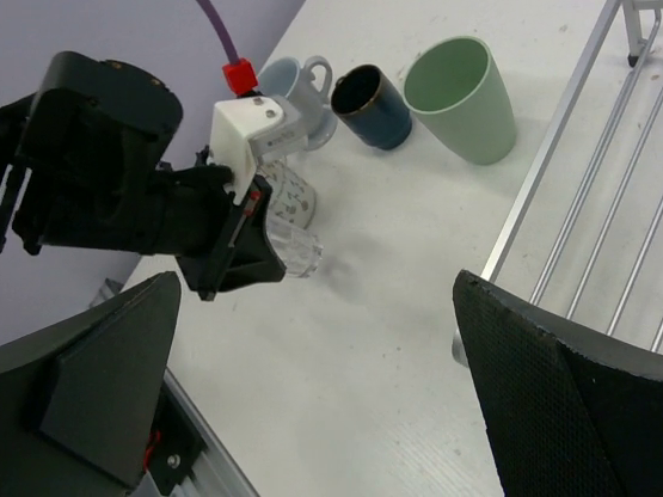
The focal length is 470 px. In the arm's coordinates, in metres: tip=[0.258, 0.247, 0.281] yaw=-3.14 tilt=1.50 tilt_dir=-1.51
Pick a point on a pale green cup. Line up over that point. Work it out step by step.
Pale green cup: pixel (458, 115)
Where the gripper would land: (547, 416)
Offset right in the picture ≈ 0.012 m (measured parallel to the ground, though from here the point appears left of the landing spot)
Offset up in the picture ≈ 0.206 m
Picture right, in the arm's axes = (cos(yaw), sin(yaw)) = (cos(-3.14), sin(-3.14)) = (-1.000, -0.002)
Picture up, in the arm's axes = (-sin(yaw), cos(yaw)) = (0.002, -1.000)
Move = offset right × picture right + offset up × picture up = 0.012 × (-1.000, -0.002) + 0.206 × (0.002, -1.000) = (-0.012, -0.206) m
New position = tip + move = (0.258, 0.247) + (-0.012, -0.206) = (0.246, 0.041) m
Distance to move = √((-0.012)² + (-0.206)²) = 0.206 m
Lined up already (within 0.02 m)? 0.206 ≥ 0.02, so no
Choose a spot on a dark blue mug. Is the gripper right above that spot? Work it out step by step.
Dark blue mug: pixel (368, 117)
Where the gripper would land: (547, 416)
Offset right in the picture ≈ -0.081 m
Offset up in the picture ≈ 0.283 m
Picture right, in the arm's axes = (cos(yaw), sin(yaw)) = (cos(-3.14), sin(-3.14)) = (-1.000, -0.002)
Picture up, in the arm's axes = (-sin(yaw), cos(yaw)) = (0.002, -1.000)
Move = offset right × picture right + offset up × picture up = -0.081 × (-1.000, -0.002) + 0.283 × (0.002, -1.000) = (0.082, -0.283) m
New position = tip + move = (0.258, 0.247) + (0.082, -0.283) = (0.340, -0.036) m
Distance to move = √(0.082² + (-0.283)²) = 0.295 m
Lined up (within 0.02 m)? 0.295 ≥ 0.02, so no
